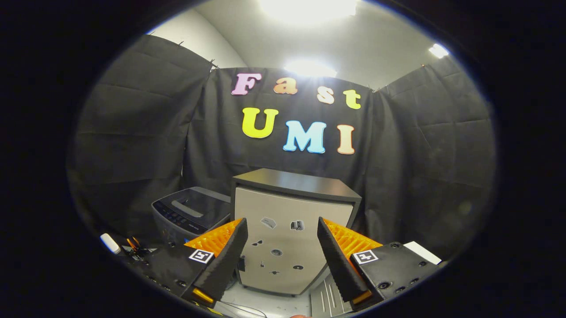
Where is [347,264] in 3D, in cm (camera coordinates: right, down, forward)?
(3.9, 7.2, 6.4)

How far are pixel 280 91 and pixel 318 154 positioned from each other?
0.67 metres

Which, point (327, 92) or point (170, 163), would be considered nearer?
point (170, 163)

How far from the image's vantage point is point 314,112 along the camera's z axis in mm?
1046

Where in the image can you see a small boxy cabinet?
(287, 229)

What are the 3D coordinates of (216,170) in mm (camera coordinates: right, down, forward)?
(-526, 50, 989)

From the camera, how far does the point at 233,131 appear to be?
1.02m

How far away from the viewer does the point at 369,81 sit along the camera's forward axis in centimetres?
189.5

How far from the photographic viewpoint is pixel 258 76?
1041 millimetres

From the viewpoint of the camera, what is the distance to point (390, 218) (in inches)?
26.80

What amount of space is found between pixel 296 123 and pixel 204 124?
71.9cm

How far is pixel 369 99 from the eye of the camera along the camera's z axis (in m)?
1.03

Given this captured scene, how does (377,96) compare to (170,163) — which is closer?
(170,163)

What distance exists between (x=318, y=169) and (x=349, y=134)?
1.293 feet

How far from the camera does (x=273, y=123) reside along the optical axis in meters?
1.05

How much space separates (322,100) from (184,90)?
124.8 cm

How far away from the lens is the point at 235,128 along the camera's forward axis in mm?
1024

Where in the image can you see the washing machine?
[188, 212]
